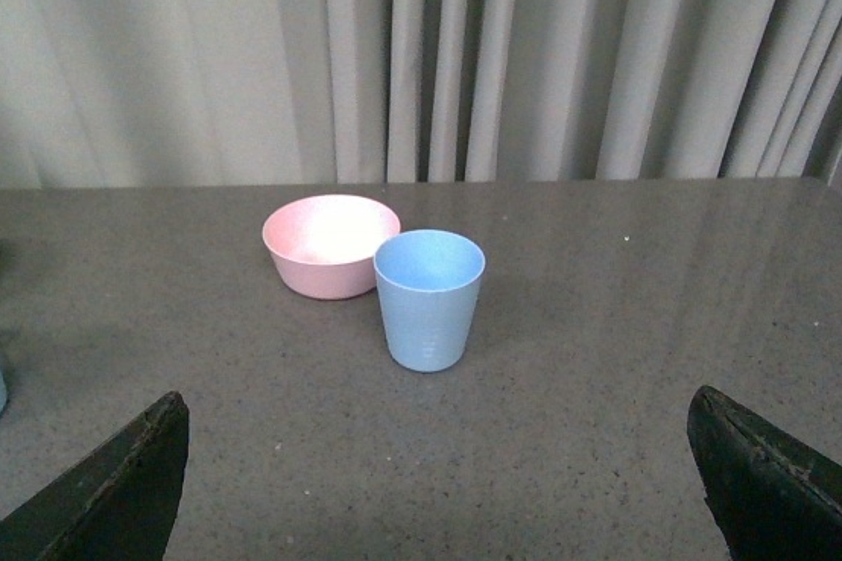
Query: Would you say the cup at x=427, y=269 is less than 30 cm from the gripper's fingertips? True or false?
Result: false
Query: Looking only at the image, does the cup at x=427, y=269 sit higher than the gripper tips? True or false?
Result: true
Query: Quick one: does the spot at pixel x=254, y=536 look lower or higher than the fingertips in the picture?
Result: lower
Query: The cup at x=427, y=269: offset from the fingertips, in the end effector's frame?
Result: right 2.2 cm / down 15.8 cm / forward 31.9 cm
